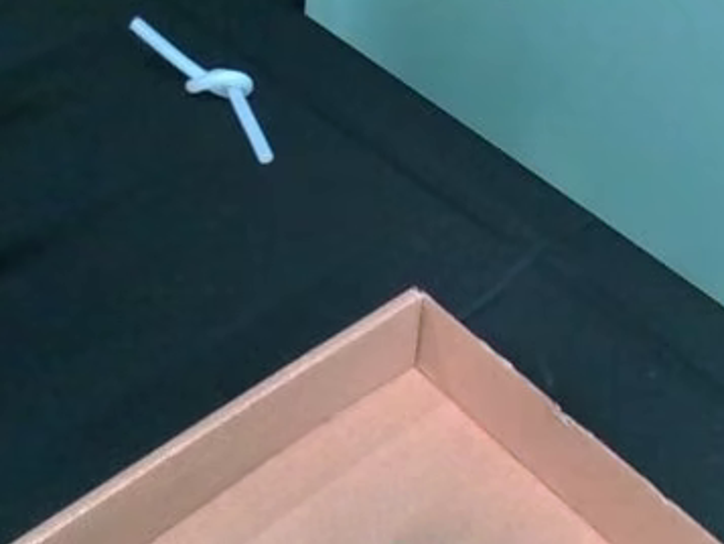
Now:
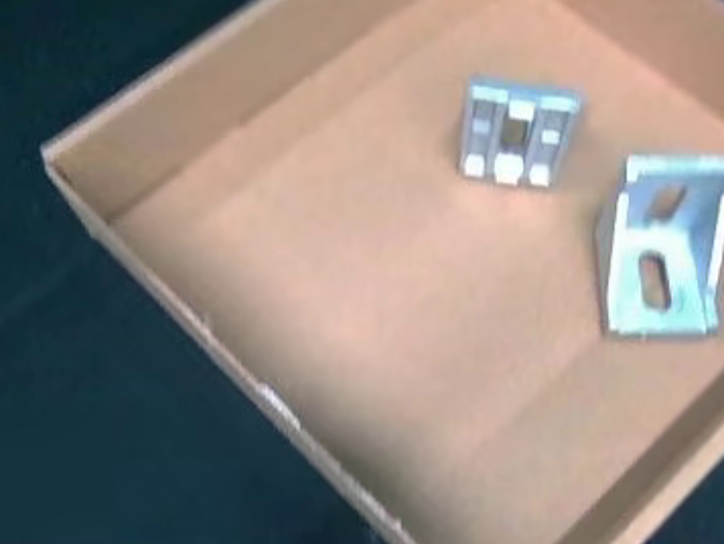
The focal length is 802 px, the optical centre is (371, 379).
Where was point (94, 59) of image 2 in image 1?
out of view
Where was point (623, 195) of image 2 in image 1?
out of view
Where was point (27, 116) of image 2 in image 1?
out of view
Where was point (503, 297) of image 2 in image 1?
out of view
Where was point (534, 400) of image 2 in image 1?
out of view
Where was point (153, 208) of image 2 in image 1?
out of view
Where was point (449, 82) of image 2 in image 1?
[362, 520]
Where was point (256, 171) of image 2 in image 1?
out of view
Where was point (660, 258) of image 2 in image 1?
out of view
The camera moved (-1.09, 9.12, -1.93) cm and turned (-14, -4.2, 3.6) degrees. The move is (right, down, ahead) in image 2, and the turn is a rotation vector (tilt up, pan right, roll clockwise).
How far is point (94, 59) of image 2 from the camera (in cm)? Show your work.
Same point in image 1: out of view, so can't triangulate
Depth by eye ~ 30.8 cm
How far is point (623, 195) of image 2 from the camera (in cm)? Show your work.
Same point in image 1: out of view, so can't triangulate
Depth by eye ~ 24.0 cm
